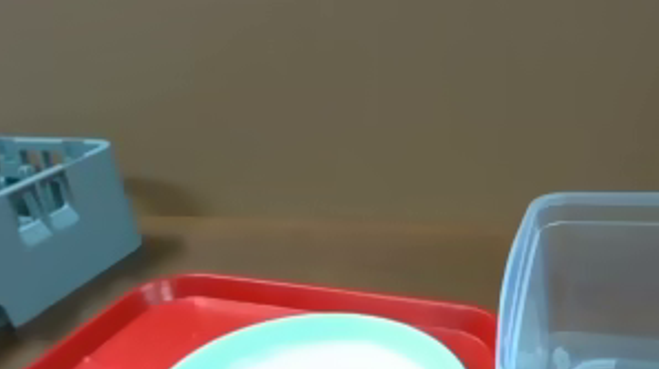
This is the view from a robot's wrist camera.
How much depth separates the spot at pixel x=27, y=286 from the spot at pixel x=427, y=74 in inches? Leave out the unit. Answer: 3.3
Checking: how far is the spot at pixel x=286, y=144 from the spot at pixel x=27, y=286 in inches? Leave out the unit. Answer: 10.1
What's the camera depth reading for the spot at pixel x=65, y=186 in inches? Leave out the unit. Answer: 21.6
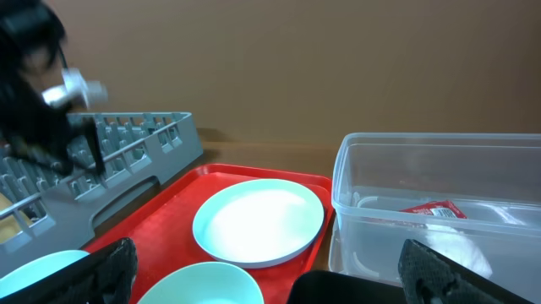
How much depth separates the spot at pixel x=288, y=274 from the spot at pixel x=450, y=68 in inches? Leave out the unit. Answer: 6.6
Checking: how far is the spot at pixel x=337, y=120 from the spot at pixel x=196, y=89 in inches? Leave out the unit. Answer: 13.7
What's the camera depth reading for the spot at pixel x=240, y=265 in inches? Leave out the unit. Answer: 12.6
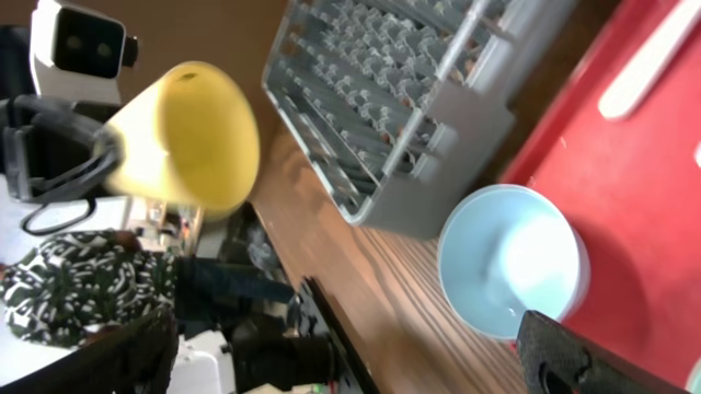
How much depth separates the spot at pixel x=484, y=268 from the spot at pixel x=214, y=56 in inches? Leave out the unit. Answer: 17.5
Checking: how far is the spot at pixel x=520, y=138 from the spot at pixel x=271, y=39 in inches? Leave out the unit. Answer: 25.6
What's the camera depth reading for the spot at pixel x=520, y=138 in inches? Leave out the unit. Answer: 13.1
